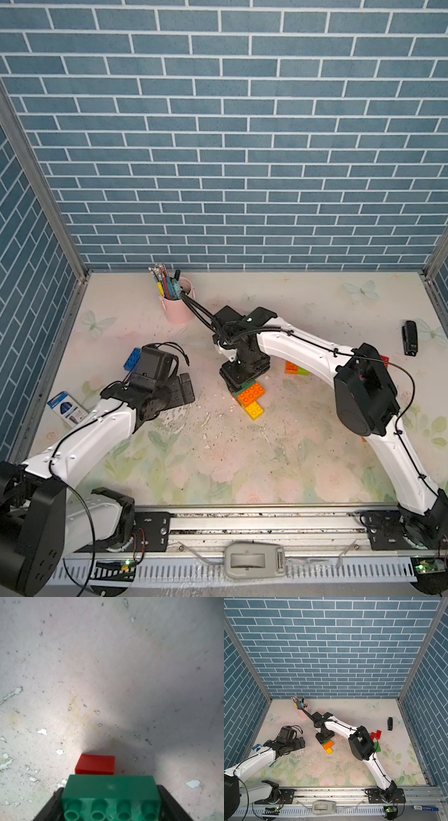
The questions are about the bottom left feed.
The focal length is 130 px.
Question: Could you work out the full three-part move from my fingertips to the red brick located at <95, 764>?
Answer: left by 1.1 cm / up by 0.5 cm / forward by 1.9 cm

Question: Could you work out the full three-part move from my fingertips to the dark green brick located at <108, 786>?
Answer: right by 0.0 cm / up by 1.3 cm / back by 0.6 cm

